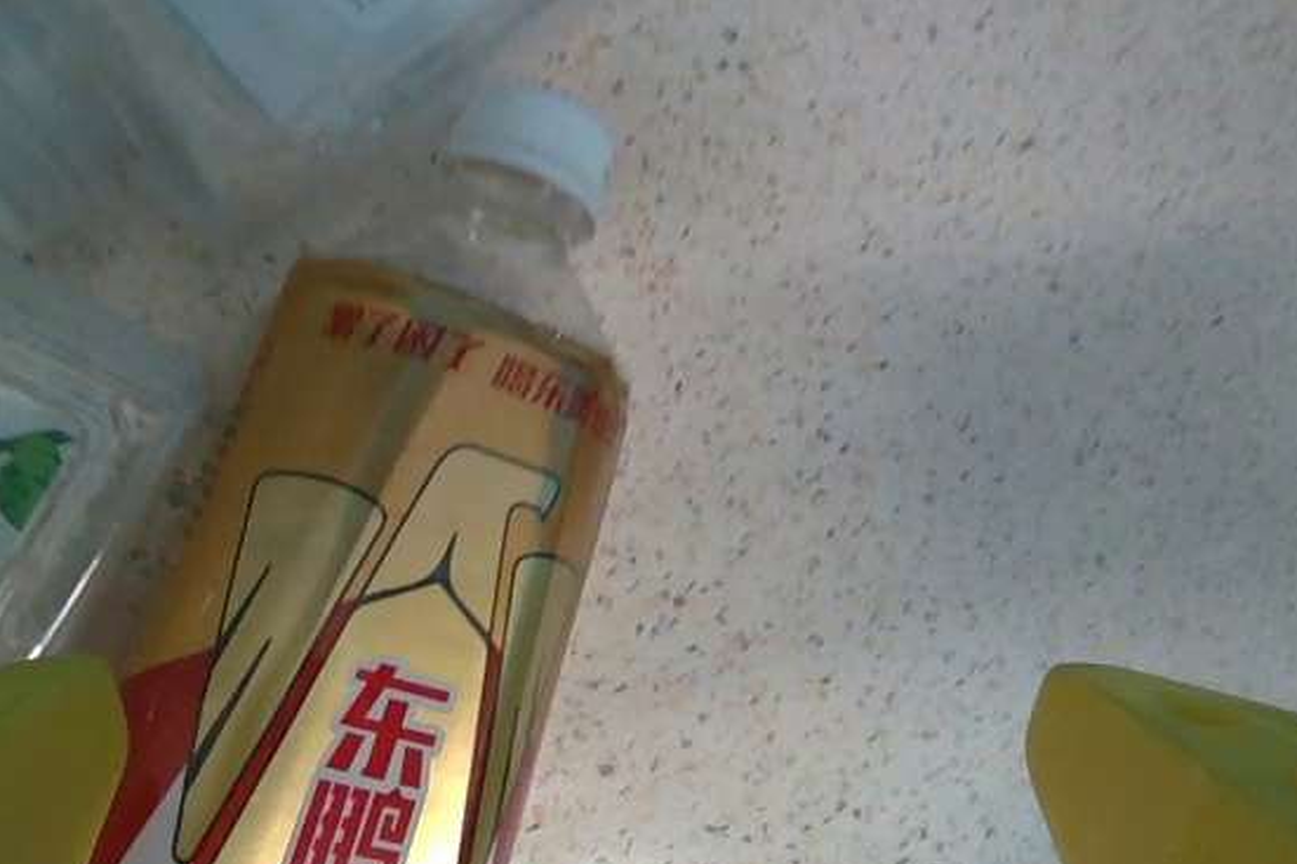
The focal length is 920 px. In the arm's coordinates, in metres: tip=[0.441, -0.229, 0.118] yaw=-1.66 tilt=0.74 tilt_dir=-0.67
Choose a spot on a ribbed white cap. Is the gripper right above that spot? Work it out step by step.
Ribbed white cap: pixel (530, 130)
Spot straight below the gripper: (456, 650)
Gap right in the image: about 0.018 m
Gap up in the image: about 0.084 m
Image right, in the arm's axes = (cos(yaw), sin(yaw)) = (cos(-1.66), sin(-1.66)) = (-0.089, -0.996)
Image up, in the arm's axes = (-sin(yaw), cos(yaw)) = (0.996, -0.089)
Move = gap right * image right + gap up * image up = 0.018 * (-0.089, -0.996) + 0.084 * (0.996, -0.089) = (0.082, -0.025) m
Goal = tip + move = (0.441, -0.229) + (0.082, -0.025) = (0.523, -0.254) m
Distance to move = sqrt(0.082^2 + (-0.025)^2) = 0.086 m
Lined up (within 0.02 m)? 0.086 >= 0.02, so no
